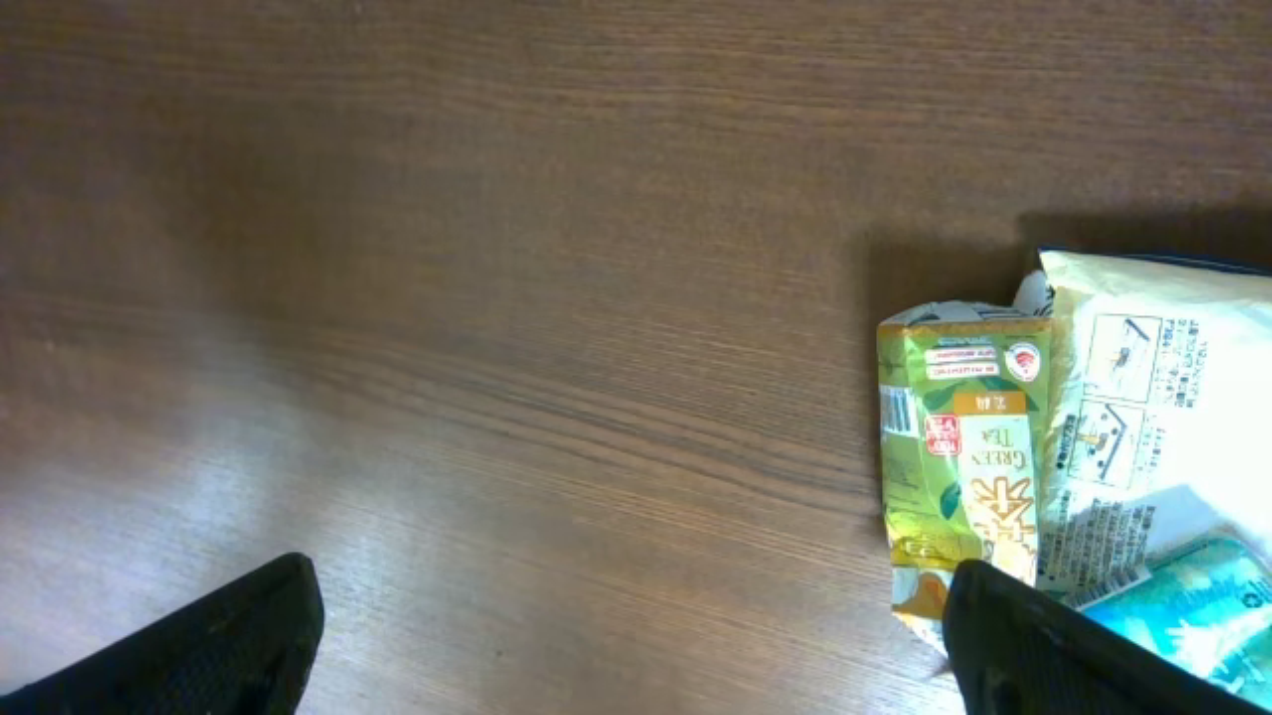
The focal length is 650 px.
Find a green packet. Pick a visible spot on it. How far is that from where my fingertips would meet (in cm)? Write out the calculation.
Where the fingertips would meet: pixel (628, 592), depth ~ 9.5 cm
Green packet: pixel (964, 358), depth ~ 23.8 cm
Ahead = object depth - fingertip depth = 23.8 - 9.5 = 14.3 cm
Right of the fingertips ~ 12.4 cm
Down from the fingertips ~ -3.4 cm
Straight-line distance = sqrt(ahead**2 + right**2 + down**2) = sqrt(14.3**2 + 12.4**2 + (-3.4)**2) = 19.2 cm
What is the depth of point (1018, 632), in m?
0.078
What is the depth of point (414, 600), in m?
0.385
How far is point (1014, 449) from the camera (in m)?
0.229
